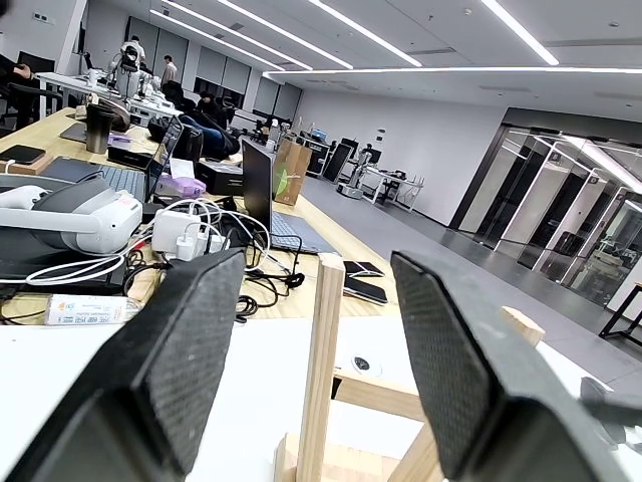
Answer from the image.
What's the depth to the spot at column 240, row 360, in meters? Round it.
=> 0.42 m
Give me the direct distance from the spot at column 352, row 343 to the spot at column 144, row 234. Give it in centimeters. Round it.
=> 44 cm
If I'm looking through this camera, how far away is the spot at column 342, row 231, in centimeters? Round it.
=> 126 cm
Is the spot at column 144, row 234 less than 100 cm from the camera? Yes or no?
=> yes
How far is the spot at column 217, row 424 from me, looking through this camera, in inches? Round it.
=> 13 in
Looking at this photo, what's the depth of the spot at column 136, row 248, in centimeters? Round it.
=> 57 cm
